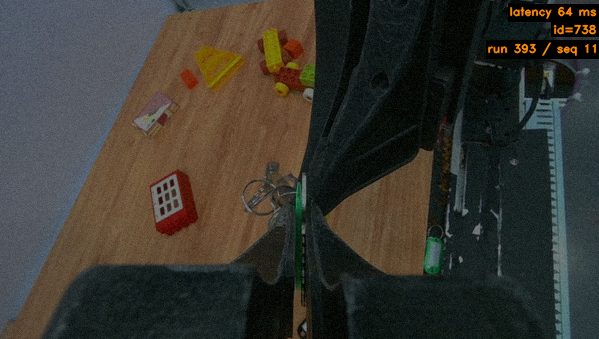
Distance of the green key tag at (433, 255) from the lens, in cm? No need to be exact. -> 40
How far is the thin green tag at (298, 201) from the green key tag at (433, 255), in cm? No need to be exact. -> 33
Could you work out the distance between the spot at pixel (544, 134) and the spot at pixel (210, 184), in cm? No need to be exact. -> 52
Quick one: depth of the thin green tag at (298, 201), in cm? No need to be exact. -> 14
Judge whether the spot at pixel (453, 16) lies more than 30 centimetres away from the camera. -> no
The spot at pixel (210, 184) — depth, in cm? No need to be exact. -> 55
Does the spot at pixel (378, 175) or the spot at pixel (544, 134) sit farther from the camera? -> spot at pixel (544, 134)
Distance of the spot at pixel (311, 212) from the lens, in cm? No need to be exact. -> 13
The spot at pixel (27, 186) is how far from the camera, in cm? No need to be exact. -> 58
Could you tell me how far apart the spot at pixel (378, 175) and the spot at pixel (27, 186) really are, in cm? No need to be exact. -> 71
